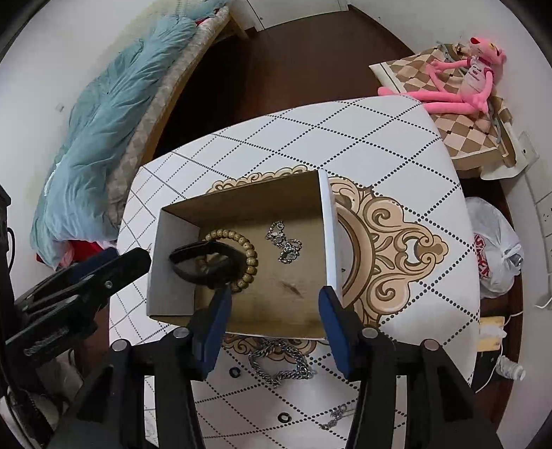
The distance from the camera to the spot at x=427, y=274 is 15.9 cm.
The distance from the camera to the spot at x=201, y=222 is 25.1 cm.
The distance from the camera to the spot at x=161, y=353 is 6.1 cm.
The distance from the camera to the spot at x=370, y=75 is 82.7 cm.
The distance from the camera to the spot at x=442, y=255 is 15.8 cm.
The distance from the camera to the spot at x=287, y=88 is 98.4 cm.
